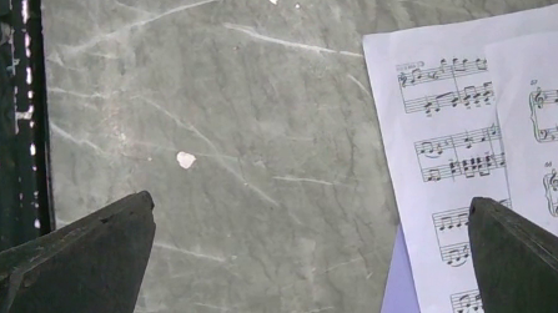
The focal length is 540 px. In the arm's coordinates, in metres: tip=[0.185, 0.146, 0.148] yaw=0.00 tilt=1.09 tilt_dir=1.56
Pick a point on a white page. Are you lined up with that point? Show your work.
White page: pixel (433, 96)
Going straight down, the gripper lands at: (311, 236)
Error right in the picture ≈ 0.067 m
Error up in the picture ≈ 0.078 m
Picture right, in the arm's axes = (cos(yaw), sin(yaw)) = (cos(0.00), sin(0.00)) = (1.000, 0.000)
Picture up, in the arm's axes = (-sin(yaw), cos(yaw)) = (0.000, 1.000)
Move = error right × picture right + error up × picture up = 0.067 × (1.000, 0.000) + 0.078 × (0.000, 1.000) = (0.067, 0.078) m
Target = tip + move = (0.185, 0.146) + (0.067, 0.078) = (0.252, 0.224) m
Length of the move = √(0.067² + 0.078²) = 0.103 m
Lined up (within 0.02 m)? 0.103 ≥ 0.02, so no
